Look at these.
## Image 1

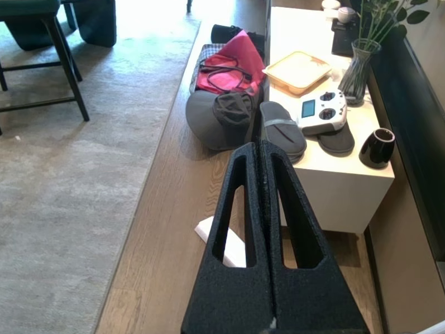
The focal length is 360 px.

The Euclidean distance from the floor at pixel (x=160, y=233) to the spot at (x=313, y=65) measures 88 centimetres.
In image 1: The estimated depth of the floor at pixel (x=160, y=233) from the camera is 136 centimetres.
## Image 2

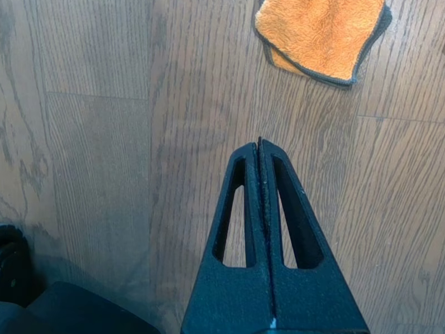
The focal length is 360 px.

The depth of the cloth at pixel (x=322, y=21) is 36 centimetres.
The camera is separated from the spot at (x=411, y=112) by 43 centimetres.
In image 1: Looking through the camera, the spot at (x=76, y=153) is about 162 centimetres away.
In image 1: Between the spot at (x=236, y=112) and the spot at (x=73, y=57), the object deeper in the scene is the spot at (x=73, y=57).
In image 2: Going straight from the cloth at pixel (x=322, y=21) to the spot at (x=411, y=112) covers 17 centimetres.
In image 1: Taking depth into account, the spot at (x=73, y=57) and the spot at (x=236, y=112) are 123 centimetres apart.
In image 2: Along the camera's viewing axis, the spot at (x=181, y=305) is 55 centimetres out.
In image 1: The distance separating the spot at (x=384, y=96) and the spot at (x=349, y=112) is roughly 17 centimetres.
